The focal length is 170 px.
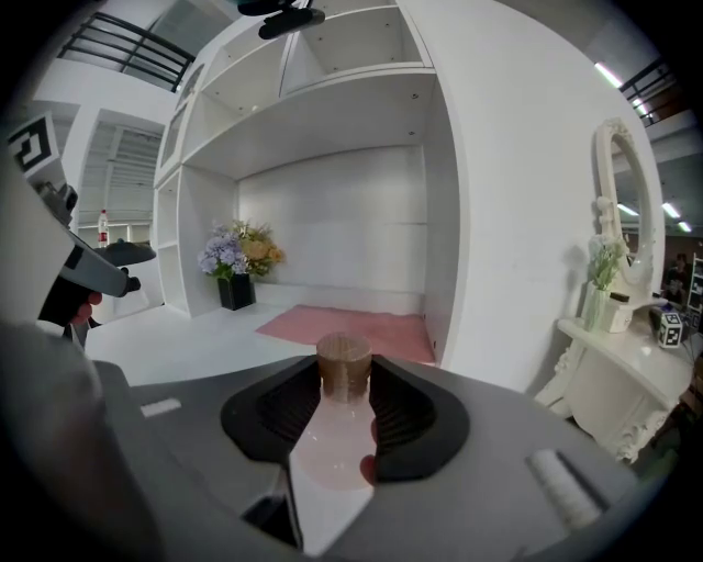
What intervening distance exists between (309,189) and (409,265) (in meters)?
0.376

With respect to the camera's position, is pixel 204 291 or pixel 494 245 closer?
pixel 494 245

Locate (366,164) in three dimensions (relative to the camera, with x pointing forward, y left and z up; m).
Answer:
(0.412, -0.044, 0.319)

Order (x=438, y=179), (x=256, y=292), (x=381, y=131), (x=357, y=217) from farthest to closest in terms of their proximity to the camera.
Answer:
1. (x=256, y=292)
2. (x=357, y=217)
3. (x=381, y=131)
4. (x=438, y=179)

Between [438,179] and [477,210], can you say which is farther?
[438,179]

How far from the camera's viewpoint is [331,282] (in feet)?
1.651

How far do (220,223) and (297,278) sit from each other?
14.06 inches

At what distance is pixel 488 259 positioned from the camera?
20.4 cm

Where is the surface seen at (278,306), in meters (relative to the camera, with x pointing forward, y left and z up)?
(0.537, 0.248, -0.101)

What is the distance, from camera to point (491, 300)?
0.213m

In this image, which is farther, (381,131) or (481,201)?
(381,131)

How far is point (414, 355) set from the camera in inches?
10.57

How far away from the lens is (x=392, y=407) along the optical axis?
0.233 ft

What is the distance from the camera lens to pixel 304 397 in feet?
0.257

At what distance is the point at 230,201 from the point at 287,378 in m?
0.710

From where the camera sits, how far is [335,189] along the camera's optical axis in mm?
450

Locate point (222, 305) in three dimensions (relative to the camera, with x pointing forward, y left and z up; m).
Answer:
(0.514, 0.469, -0.104)

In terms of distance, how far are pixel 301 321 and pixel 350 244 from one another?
25.1 cm

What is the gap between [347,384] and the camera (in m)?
0.089

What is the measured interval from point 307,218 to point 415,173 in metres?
0.340

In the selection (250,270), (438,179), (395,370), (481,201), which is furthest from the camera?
(250,270)

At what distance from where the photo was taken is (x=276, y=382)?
62 mm

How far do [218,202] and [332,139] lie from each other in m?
0.450
